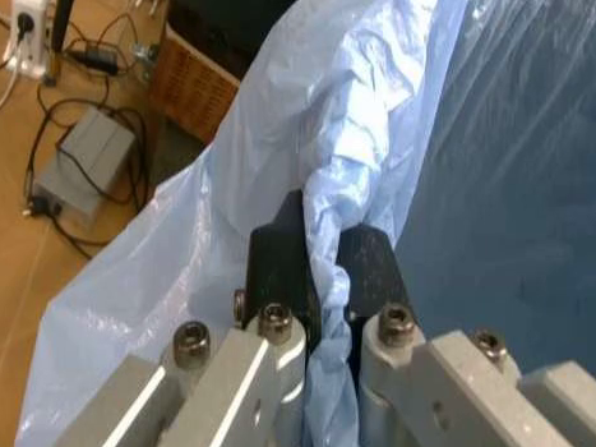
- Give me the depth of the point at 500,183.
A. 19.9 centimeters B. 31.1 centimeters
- A
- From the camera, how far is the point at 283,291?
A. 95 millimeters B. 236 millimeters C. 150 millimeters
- A
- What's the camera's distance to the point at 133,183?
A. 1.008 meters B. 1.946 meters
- A
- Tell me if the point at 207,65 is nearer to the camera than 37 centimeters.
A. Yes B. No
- B
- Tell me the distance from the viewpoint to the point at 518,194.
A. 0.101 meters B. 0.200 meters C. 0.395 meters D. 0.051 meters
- B
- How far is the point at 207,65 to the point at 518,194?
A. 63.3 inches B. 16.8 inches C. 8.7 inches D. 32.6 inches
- D
